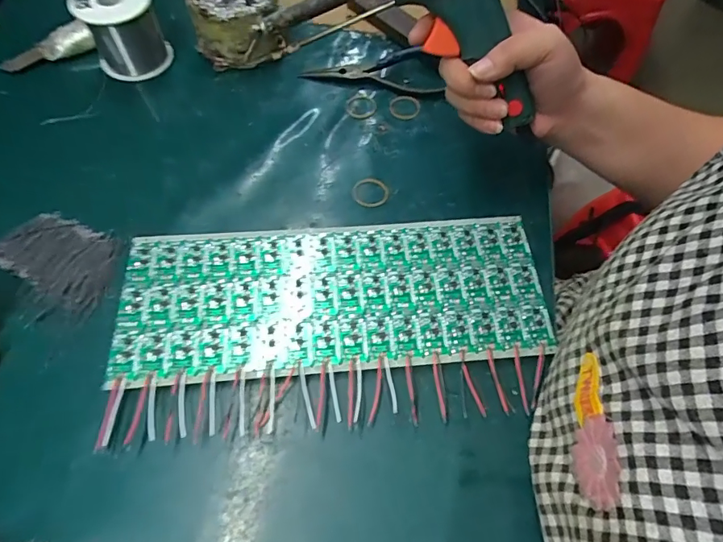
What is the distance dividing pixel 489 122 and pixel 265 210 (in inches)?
7.51

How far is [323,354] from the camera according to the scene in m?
0.323

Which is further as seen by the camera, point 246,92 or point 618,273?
point 246,92

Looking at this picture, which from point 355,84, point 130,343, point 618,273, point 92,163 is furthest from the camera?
point 355,84

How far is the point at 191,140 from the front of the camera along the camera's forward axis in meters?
0.439

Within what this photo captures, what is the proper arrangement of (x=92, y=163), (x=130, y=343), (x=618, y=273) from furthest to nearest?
(x=92, y=163)
(x=130, y=343)
(x=618, y=273)

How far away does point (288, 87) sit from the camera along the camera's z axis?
1.482ft

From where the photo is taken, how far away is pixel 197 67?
466 mm

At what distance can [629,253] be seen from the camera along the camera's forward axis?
0.254 meters

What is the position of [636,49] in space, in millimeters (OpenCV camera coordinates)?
(838, -676, 1313)

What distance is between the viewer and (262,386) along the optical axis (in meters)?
0.316

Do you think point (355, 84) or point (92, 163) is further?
point (355, 84)

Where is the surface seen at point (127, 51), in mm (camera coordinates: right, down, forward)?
(-222, -210, 431)

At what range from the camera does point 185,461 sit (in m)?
0.303

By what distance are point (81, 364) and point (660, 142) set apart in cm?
47.2

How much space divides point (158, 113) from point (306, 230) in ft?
0.716

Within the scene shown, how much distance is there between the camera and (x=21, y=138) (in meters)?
0.434

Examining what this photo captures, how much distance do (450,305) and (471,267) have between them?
3.7 centimetres

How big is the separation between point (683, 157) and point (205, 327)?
0.410 m

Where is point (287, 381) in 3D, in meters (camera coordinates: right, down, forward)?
(-0.050, 0.074, 0.318)

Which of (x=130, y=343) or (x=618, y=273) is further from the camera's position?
(x=130, y=343)

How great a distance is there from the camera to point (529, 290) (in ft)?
1.130

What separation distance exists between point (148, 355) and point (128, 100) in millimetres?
280
